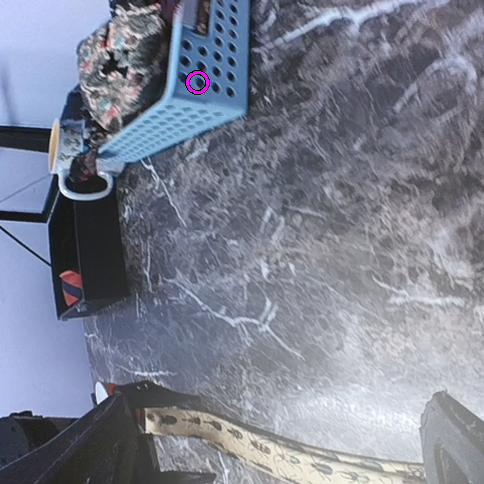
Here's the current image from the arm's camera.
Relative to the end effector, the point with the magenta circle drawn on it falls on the left.
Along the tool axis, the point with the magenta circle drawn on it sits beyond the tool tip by 0.22 m.
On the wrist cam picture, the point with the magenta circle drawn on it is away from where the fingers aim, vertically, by 0.09 m up.
